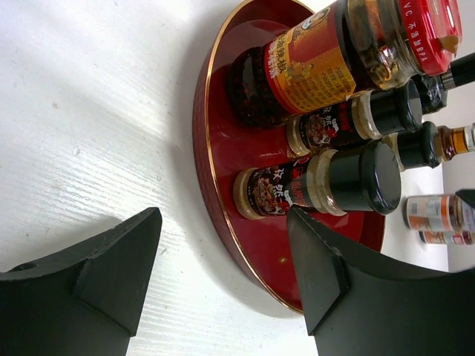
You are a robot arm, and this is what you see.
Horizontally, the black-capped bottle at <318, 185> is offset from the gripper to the right.
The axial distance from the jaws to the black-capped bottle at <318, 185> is 2.1 centimetres.
